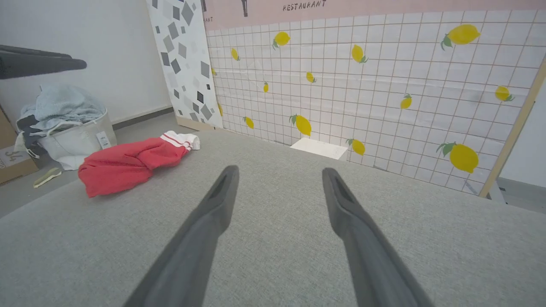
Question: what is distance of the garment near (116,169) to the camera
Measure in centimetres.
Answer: Around 31.4 centimetres.

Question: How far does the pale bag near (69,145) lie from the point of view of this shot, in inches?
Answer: Somewhere near 43.2 inches.

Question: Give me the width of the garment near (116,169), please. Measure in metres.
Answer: 0.067 metres or so.

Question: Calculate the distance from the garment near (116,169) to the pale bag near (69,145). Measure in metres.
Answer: That's roughly 1.176 metres.

